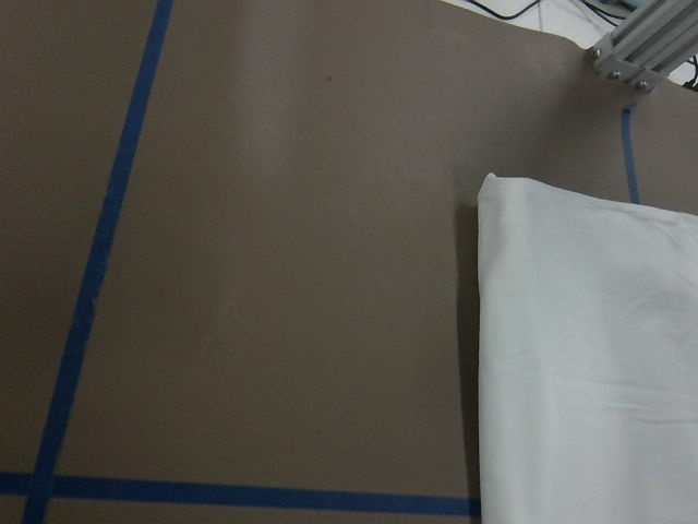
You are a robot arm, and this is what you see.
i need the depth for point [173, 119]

320 millimeters

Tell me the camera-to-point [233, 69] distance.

346 millimeters

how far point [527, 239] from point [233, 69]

240 millimeters

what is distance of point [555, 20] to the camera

651 millimeters

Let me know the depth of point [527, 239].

371 millimeters

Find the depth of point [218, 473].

265 millimeters

